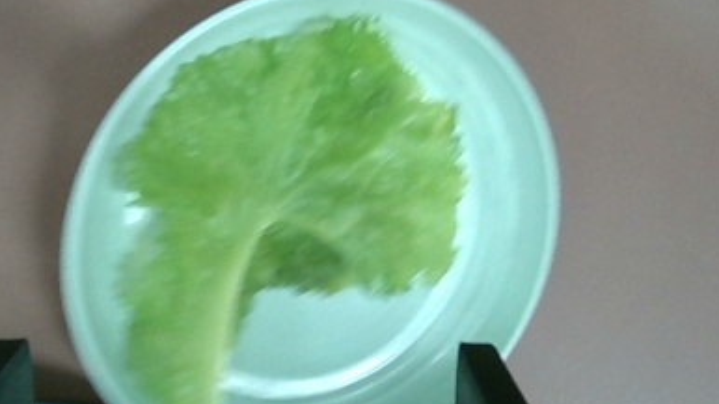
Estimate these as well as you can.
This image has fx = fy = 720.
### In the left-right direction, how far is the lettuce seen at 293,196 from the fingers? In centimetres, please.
Right by 1.2 centimetres.

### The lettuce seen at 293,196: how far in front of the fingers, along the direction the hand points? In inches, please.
Approx. 4.4 inches.

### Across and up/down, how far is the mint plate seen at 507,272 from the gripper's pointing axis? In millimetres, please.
Right by 105 millimetres, down by 21 millimetres.

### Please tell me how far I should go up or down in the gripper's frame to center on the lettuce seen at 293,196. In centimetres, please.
Up by 2.0 centimetres.

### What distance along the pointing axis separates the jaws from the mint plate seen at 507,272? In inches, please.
Approx. 5.8 inches.

